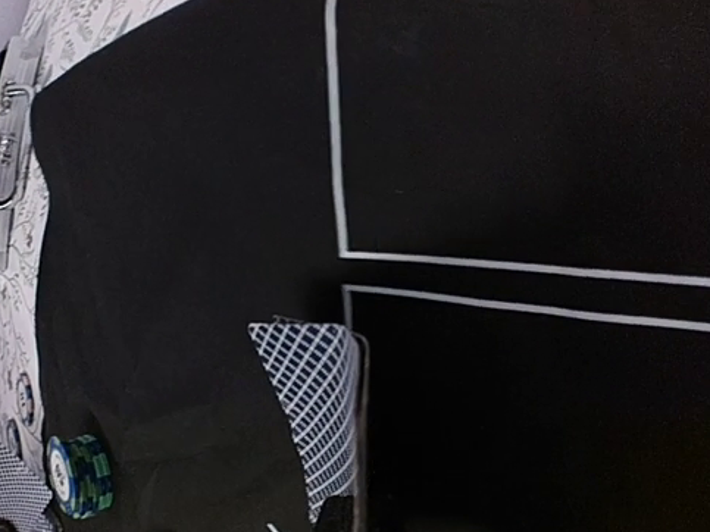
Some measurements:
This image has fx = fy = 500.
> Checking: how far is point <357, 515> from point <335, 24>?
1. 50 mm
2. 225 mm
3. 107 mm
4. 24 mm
3.
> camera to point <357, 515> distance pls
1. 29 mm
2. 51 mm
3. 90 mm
3.
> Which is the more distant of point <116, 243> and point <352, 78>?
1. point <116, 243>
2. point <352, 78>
1.
